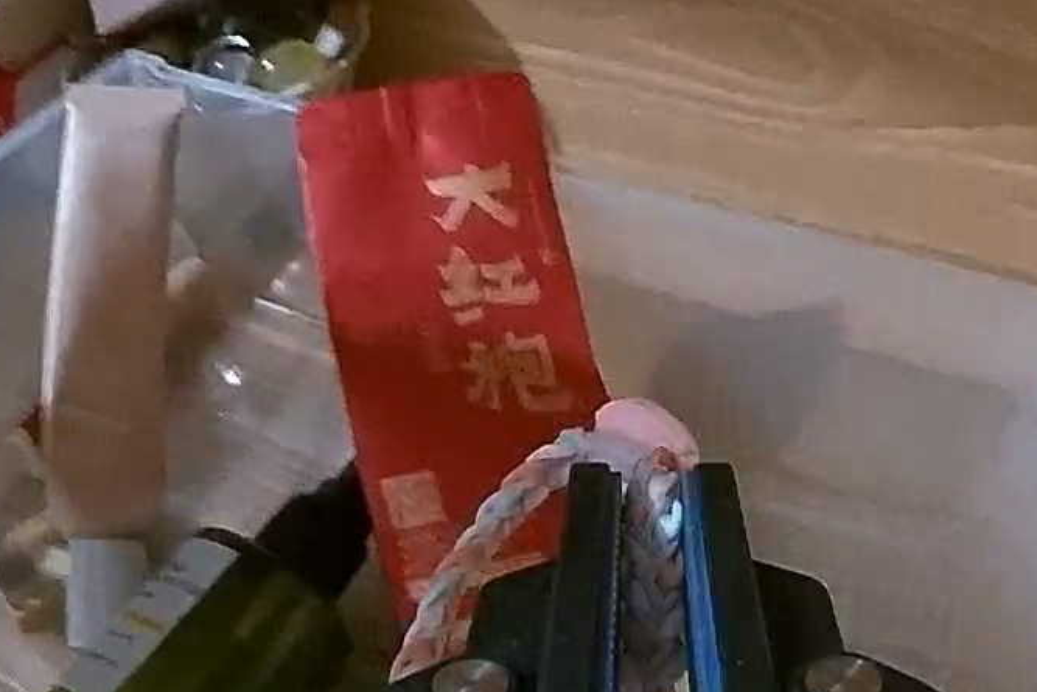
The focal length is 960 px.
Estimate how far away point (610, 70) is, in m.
0.332
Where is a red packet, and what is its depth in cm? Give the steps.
Pixel: (432, 213)
Endpoints: (338, 365), (582, 306)
Apparent size = √((582 - 338)² + (365 - 306)²) = 251 px
Actual size ≈ 5.4 cm
Distance from the camera = focal length × actual size / apparent size = 960 × 5.4 / 251 = 20.7 cm
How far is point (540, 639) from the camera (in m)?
0.090
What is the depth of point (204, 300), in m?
0.268
